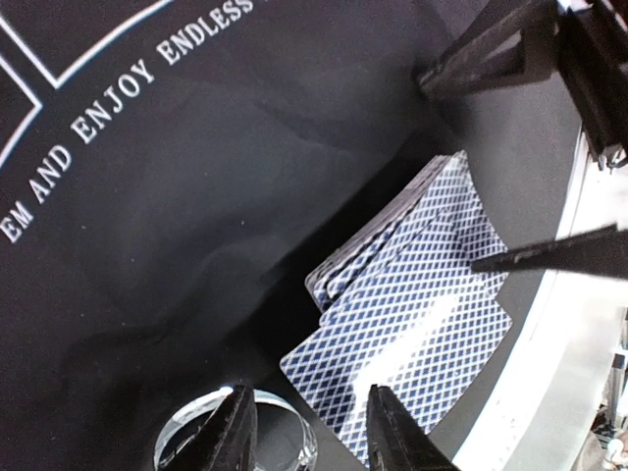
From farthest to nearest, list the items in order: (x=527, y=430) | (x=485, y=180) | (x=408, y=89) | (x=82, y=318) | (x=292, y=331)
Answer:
1. (x=527, y=430)
2. (x=485, y=180)
3. (x=408, y=89)
4. (x=292, y=331)
5. (x=82, y=318)

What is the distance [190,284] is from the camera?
0.309 feet

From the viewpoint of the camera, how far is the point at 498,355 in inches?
6.90

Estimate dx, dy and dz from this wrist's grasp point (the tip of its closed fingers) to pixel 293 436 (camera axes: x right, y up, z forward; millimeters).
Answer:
(-7, -25, 15)

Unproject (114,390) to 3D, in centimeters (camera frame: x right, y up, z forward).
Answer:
(-6.0, -4.8, 8.2)

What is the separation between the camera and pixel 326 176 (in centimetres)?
11.5

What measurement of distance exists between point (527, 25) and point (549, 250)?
9.0 centimetres

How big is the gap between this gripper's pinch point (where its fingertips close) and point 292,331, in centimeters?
2.5

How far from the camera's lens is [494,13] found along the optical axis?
0.099 m

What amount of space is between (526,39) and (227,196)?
139 mm

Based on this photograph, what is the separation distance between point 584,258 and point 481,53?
0.090 m

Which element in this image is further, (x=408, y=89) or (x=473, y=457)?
(x=473, y=457)

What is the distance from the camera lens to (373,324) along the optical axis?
0.102m

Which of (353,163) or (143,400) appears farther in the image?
(353,163)

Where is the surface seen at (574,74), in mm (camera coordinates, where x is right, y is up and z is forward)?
(121, 72, 109)

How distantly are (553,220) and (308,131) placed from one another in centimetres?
21.5

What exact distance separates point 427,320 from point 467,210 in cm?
5.0

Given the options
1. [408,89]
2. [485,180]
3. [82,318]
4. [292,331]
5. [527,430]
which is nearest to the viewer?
[82,318]

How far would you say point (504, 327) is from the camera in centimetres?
12.0

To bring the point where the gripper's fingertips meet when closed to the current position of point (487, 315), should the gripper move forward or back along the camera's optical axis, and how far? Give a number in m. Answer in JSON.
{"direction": "forward", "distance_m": 0.025}

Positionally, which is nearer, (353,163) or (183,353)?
(183,353)

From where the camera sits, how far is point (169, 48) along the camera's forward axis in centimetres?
8.7

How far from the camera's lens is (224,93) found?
3.81 inches

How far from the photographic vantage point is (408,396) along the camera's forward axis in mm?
102

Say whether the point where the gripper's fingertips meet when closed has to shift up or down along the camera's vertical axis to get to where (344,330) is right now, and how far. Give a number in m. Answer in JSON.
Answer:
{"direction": "up", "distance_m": 0.022}

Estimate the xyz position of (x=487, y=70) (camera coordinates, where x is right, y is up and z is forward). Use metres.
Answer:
(0.084, 0.077, 0.132)
